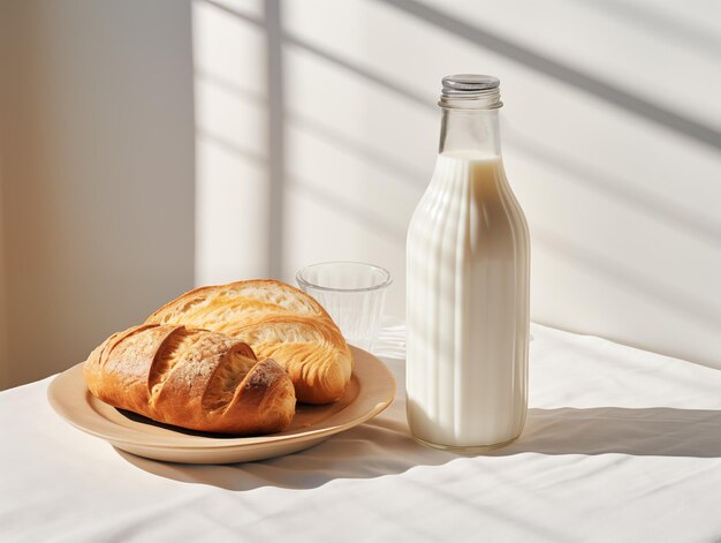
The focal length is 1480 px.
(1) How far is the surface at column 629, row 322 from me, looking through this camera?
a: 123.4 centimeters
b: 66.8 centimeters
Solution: a: 123.4 centimeters
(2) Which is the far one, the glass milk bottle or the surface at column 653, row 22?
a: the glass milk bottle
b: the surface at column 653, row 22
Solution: b: the surface at column 653, row 22
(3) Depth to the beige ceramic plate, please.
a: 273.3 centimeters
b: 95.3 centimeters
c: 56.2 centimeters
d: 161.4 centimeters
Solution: b: 95.3 centimeters
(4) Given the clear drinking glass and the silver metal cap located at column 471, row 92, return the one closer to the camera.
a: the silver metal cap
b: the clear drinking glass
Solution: a: the silver metal cap
